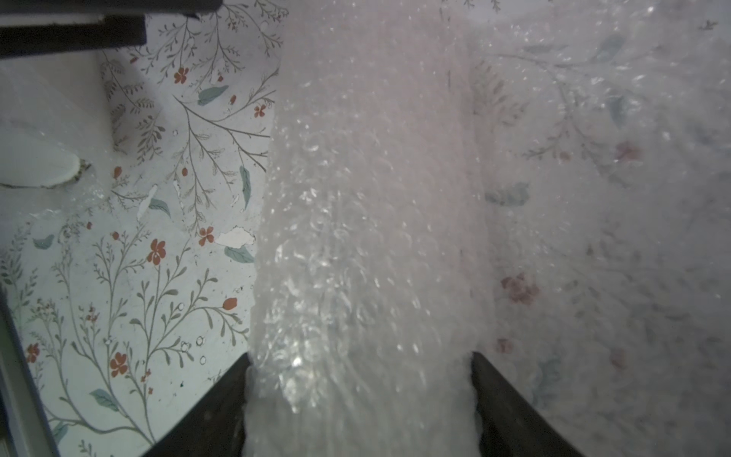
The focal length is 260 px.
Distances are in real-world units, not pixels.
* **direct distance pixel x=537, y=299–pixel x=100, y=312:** 30.9 centimeters
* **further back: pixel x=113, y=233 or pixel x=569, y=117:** Pixel x=113, y=233
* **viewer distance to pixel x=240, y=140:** 21.3 centimeters
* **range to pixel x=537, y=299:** 13.5 centimeters
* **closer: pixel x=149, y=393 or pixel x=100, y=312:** Pixel x=149, y=393
